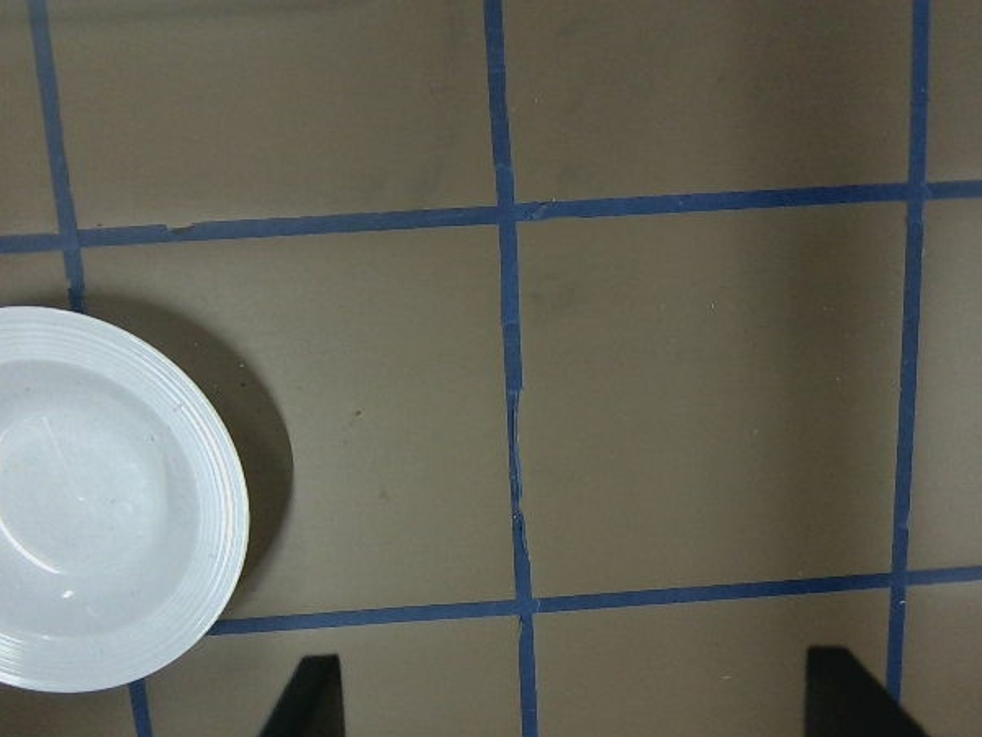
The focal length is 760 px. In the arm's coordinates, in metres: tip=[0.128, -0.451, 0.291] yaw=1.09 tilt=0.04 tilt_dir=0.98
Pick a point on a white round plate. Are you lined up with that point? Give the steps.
White round plate: at (118, 490)
Going straight down, the gripper lands at: (515, 432)
Error right in the picture ~ -0.234 m
Error up in the picture ~ -0.026 m
Picture right, in the arm's axes = (cos(yaw), sin(yaw)) = (cos(1.09), sin(1.09)) = (0.462, 0.887)
Picture up, in the arm's axes = (-sin(yaw), cos(yaw)) = (-0.887, 0.462)
Move = error right * picture right + error up * picture up = -0.234 * (0.462, 0.887) + (-0.026) * (-0.887, 0.462) = (-0.085, -0.220) m
Goal = tip + move = (0.128, -0.451) + (-0.085, -0.220) = (0.043, -0.671) m
Distance to move = sqrt((-0.085)**2 + (-0.220)**2) = 0.236 m
Lined up (within 0.02 m)? 0.236 >= 0.02, so no
